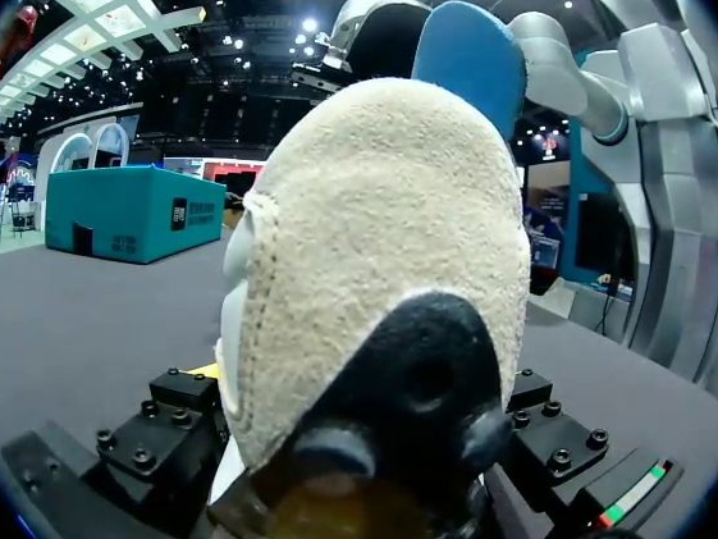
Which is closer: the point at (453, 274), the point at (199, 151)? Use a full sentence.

Of the point at (453, 274) and the point at (199, 151), the camera is closer to the point at (453, 274).

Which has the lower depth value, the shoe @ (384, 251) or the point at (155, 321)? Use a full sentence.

Measured from the camera, the closer of the shoe @ (384, 251) and the point at (155, 321) is the shoe @ (384, 251).

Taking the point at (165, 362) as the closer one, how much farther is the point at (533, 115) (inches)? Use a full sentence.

The depth gap between the point at (165, 362) and the farther point at (533, 115) is 151.0 inches.

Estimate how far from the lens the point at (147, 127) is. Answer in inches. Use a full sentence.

The distance from the camera to the point at (147, 127) is 154.7 inches.

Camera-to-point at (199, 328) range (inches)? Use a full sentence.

Seen from the camera, the point at (199, 328) lies at a depth of 7.0 inches.

